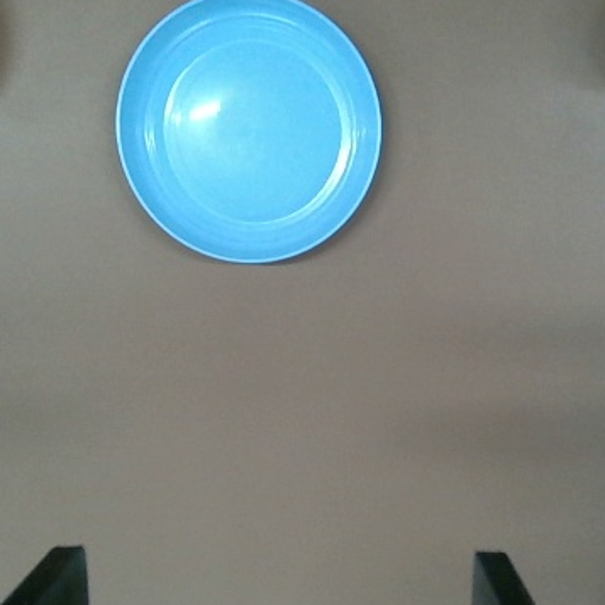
Q1. Say whether the blue dish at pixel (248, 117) is less than 0.2m from the pincer tips.
A1. no

